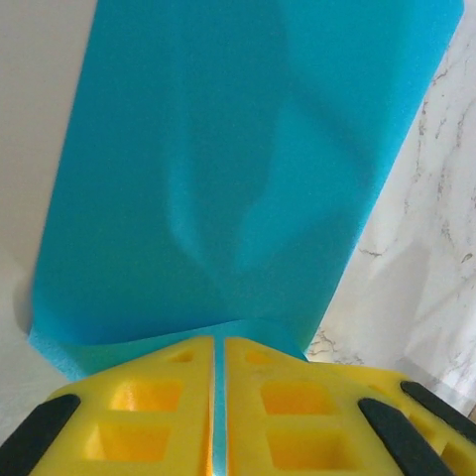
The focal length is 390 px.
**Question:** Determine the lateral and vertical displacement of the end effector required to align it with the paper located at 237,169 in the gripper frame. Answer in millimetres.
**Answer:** right 4 mm, up 43 mm

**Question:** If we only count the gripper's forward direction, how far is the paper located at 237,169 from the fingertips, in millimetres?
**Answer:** 14 mm

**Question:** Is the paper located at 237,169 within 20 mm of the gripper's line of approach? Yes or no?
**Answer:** no

